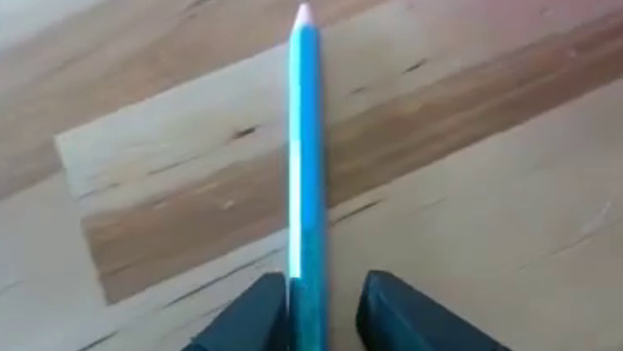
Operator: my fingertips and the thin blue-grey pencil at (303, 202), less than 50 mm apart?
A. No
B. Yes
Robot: B
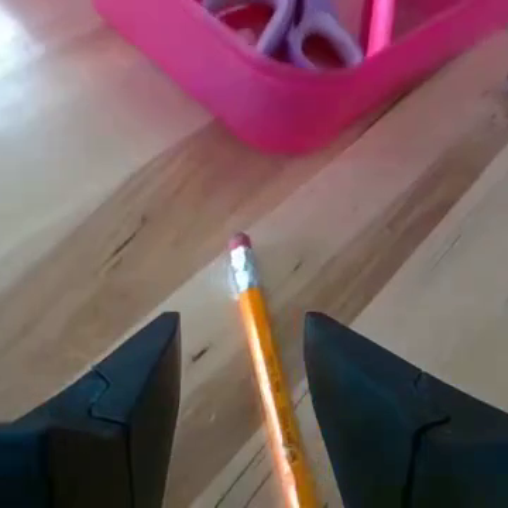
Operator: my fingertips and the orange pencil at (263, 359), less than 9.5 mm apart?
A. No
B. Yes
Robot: A
